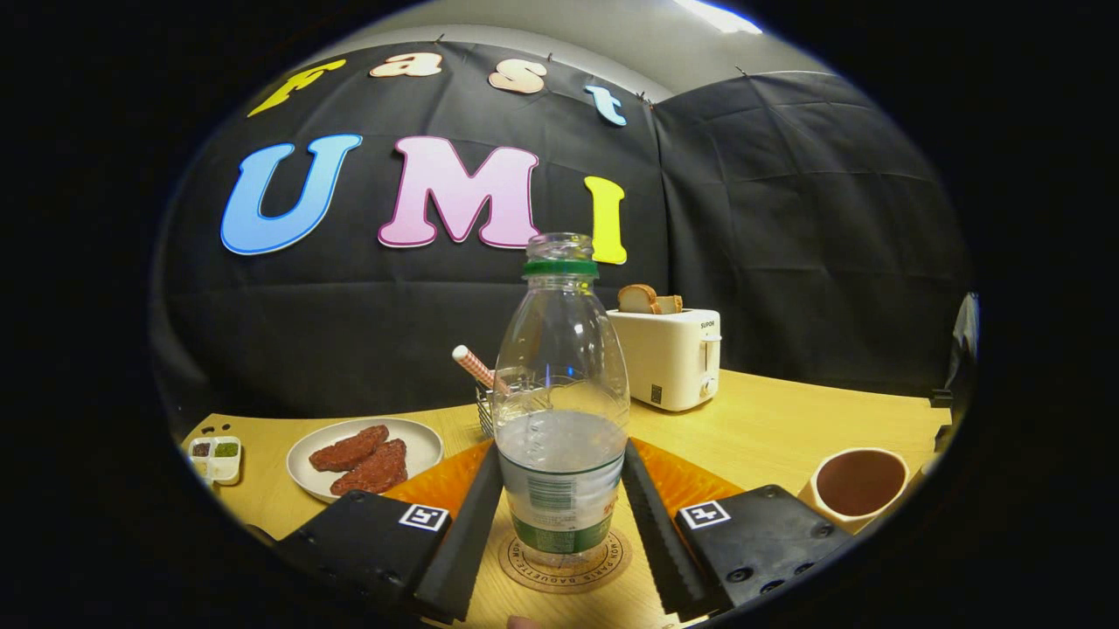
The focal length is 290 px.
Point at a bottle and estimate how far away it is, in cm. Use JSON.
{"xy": [561, 383], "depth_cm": 10.3}
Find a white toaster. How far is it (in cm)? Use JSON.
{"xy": [670, 342], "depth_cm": 37.5}
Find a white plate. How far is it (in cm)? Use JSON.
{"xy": [409, 431], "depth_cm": 30.6}
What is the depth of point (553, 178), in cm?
62.6
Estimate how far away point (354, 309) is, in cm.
37.6
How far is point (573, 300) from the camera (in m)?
0.110
